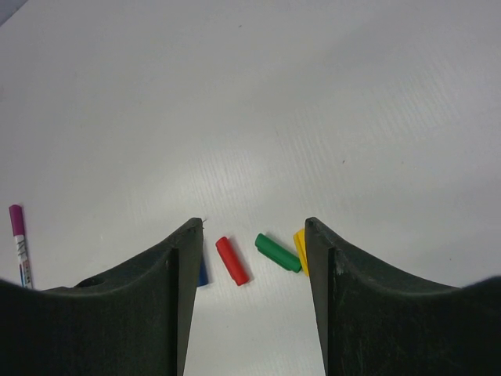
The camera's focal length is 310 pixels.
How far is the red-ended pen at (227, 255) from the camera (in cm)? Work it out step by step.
True size ≈ 4.1 cm
Endpoints: (219, 239), (243, 283)
Size in the image = √((243 - 219)² + (283 - 239)²) = 50 px
Depth = focal length × true size / size in the image = 310 × 4.1 / 50 = 25.4 cm
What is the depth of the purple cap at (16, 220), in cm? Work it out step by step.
True size ≈ 4.0 cm
Endpoints: (15, 204), (18, 234)
Size in the image = √((18 - 15)² + (234 - 204)²) = 30 px
Depth = focal length × true size / size in the image = 310 × 4.0 / 30 = 41.3 cm
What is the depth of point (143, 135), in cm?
32.5
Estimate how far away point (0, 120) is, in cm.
45.2
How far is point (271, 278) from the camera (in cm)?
24.9
